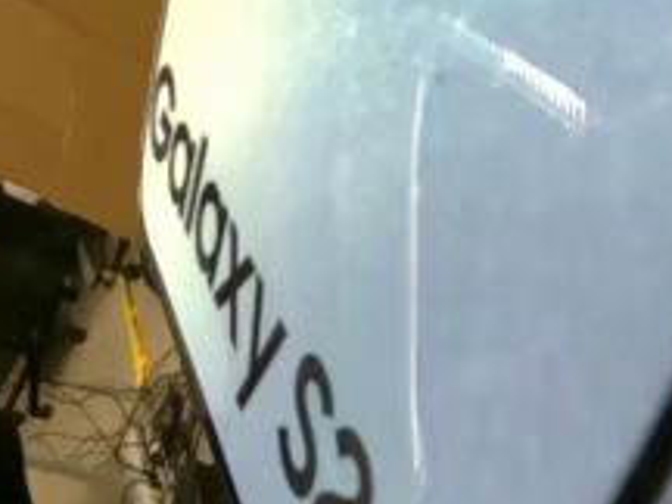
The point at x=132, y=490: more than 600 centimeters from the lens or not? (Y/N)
N.
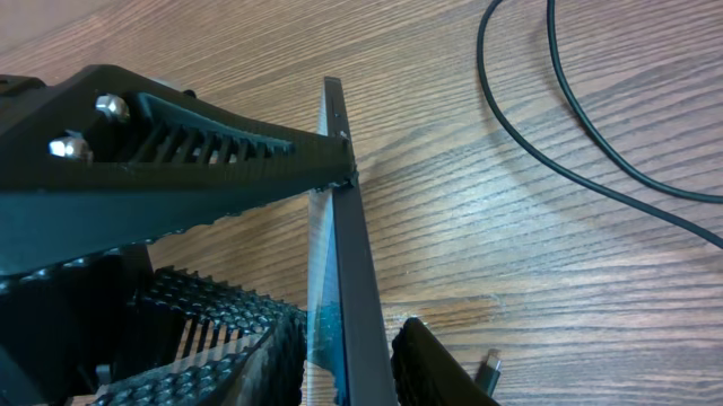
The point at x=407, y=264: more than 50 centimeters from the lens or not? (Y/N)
N.
